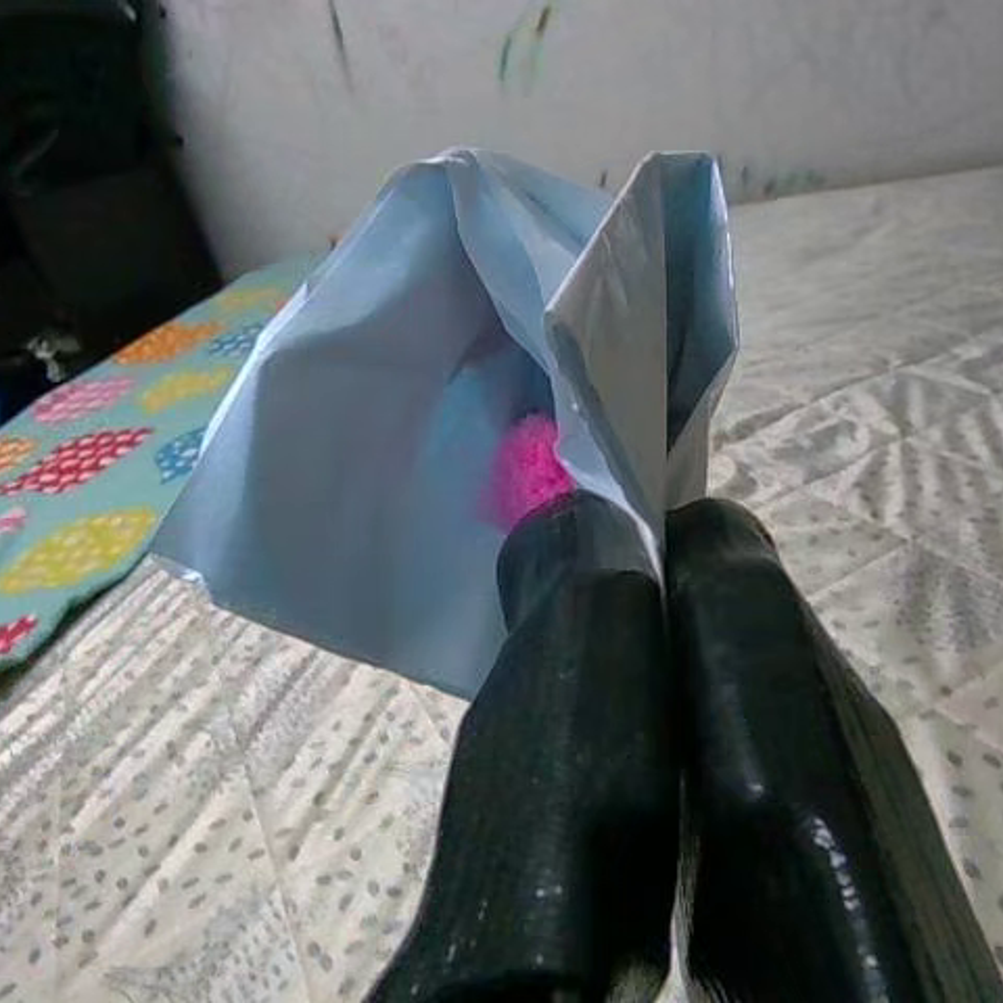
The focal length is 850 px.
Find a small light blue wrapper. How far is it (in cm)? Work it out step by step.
Location: (429, 458)
Edge pixels: (356, 659), (591, 190)
Size in pixels = sqrt((591 - 356)**2 + (659 - 190)**2) = 525 px
Actual size ~ 7.0 cm
Distance from the camera = focal length * actual size / size in pixels = 850 * 7.0 / 525 = 11.3 cm
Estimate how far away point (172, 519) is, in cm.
10.0
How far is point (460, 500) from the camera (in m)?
0.12
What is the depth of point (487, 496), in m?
0.12
